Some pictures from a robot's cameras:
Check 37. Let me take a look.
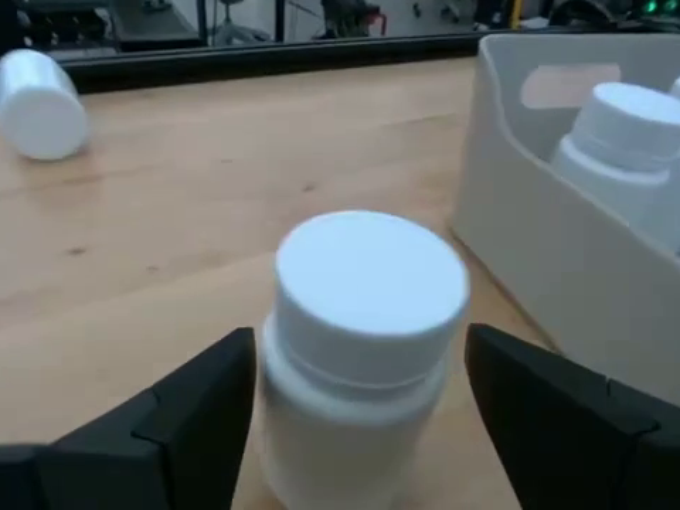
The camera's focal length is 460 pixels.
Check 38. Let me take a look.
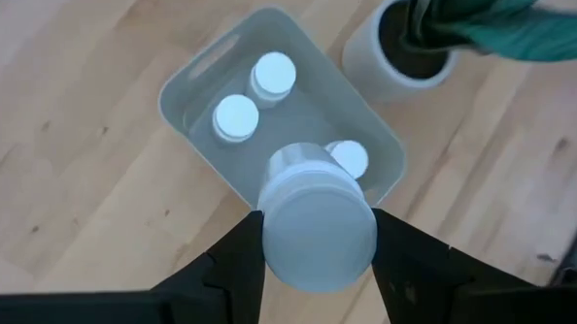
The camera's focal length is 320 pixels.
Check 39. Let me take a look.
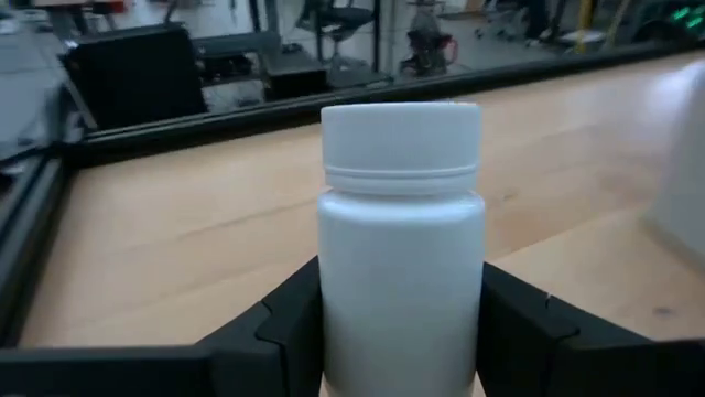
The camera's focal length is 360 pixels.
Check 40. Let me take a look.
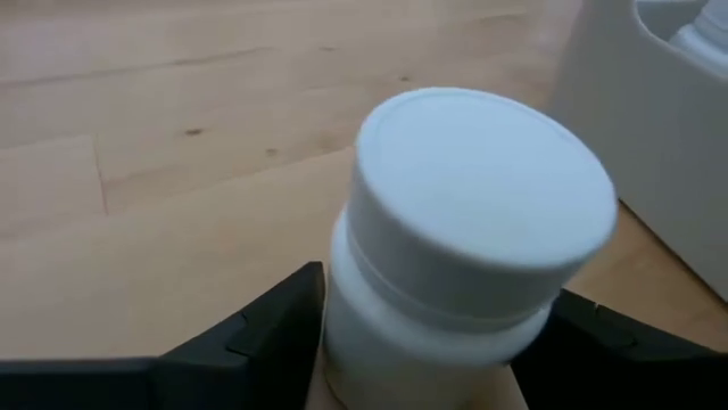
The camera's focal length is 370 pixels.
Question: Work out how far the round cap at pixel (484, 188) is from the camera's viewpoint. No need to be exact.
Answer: 2 inches.

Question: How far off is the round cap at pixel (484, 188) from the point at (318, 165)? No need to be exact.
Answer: 4 inches.

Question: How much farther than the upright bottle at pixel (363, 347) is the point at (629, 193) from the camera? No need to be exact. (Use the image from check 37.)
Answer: 4 inches.

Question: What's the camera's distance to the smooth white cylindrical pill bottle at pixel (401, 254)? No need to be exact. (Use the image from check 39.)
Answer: 3 inches.

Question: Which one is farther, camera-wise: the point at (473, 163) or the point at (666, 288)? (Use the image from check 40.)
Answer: The point at (666, 288).

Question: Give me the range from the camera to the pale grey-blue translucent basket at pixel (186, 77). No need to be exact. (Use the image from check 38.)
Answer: 10 inches.

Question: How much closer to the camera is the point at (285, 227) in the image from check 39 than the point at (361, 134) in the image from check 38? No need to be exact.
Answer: 5 inches.

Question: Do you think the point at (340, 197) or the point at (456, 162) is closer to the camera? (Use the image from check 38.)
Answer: The point at (340, 197).

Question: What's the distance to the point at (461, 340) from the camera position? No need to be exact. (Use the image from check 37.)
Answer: 7 inches.

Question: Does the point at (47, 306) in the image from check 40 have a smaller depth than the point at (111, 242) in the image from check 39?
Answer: Yes.

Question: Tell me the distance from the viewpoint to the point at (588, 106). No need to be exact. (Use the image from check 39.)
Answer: 14 inches.

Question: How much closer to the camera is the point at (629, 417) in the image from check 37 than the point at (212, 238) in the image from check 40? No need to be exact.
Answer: 2 inches.

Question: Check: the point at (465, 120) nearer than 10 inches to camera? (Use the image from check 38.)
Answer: No.

